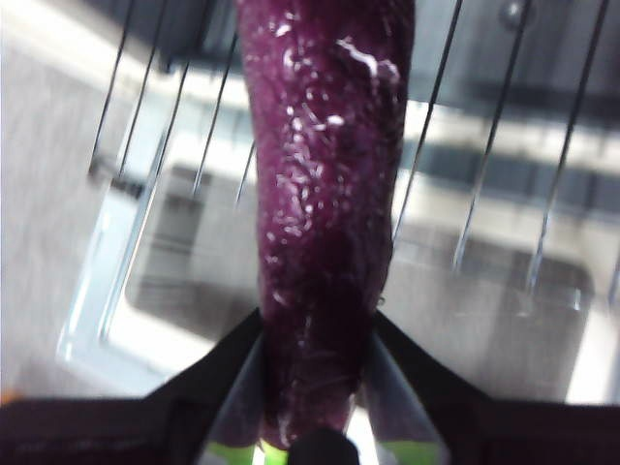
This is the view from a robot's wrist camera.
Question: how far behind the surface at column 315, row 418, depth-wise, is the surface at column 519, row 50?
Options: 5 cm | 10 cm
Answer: 10 cm

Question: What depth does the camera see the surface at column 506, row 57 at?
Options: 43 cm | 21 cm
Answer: 21 cm

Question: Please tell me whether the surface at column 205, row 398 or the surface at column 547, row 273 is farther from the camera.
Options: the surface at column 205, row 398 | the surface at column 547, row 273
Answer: the surface at column 547, row 273

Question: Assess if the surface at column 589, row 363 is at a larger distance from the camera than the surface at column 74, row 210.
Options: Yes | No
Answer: No

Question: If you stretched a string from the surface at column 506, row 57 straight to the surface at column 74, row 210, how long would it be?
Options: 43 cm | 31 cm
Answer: 31 cm

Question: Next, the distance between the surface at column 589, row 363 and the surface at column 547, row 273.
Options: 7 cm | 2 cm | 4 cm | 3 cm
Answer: 4 cm

